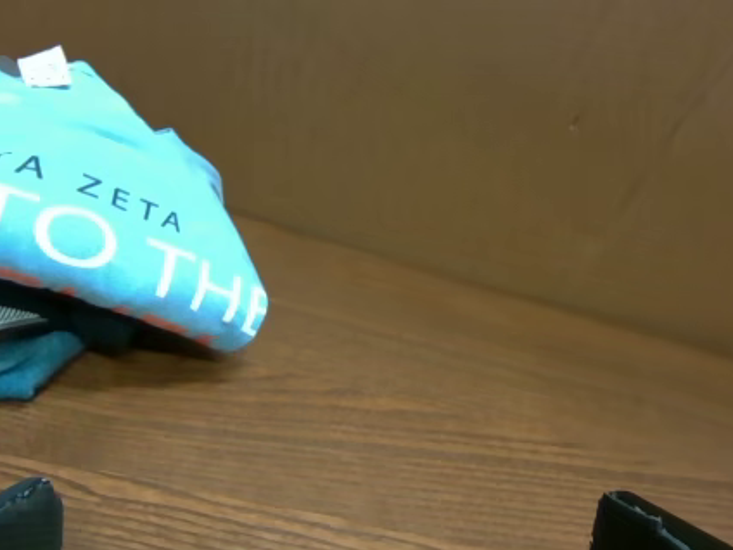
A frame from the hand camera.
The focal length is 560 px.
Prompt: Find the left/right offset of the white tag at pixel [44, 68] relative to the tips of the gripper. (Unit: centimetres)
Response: left: 17.5

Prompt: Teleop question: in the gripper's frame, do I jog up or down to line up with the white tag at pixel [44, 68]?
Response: up

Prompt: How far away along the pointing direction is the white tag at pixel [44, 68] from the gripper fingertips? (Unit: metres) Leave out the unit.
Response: 0.298

